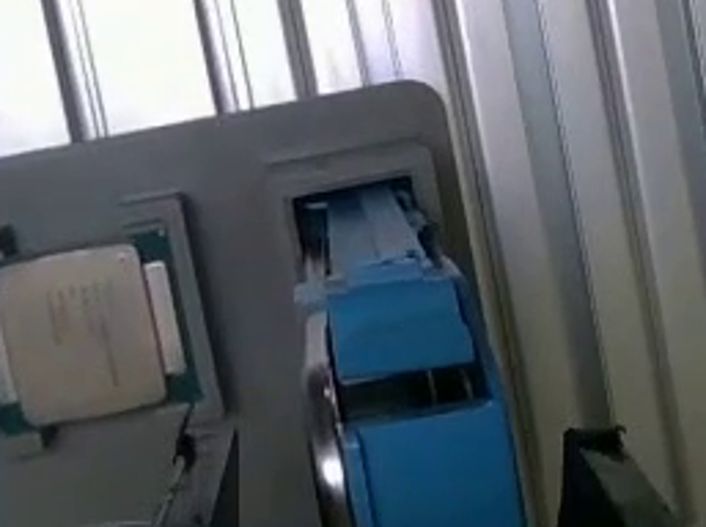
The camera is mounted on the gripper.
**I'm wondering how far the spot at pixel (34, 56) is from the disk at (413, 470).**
roughly 18.8cm

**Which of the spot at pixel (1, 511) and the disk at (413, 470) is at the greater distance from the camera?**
the spot at pixel (1, 511)

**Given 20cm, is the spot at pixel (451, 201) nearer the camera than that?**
no

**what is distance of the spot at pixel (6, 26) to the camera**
roughly 28.1cm

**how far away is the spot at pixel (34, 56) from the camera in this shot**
roughly 28.3cm

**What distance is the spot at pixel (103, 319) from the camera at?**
roughly 27.5cm

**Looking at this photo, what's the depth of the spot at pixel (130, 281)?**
roughly 27.4cm

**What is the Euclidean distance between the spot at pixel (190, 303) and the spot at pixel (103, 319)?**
roughly 2.2cm

